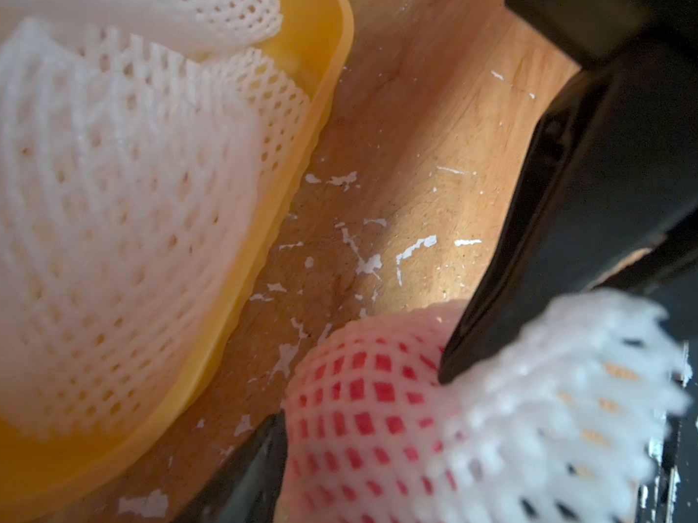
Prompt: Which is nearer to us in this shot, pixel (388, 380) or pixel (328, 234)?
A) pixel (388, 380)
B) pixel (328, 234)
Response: A

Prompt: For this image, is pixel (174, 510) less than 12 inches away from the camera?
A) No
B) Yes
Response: B

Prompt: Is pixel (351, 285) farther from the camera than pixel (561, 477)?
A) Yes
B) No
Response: A

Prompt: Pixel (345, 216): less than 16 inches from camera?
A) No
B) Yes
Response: B

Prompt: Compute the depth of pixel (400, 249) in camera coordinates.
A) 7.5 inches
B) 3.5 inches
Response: A

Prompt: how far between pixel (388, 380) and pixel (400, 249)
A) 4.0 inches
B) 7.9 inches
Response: A

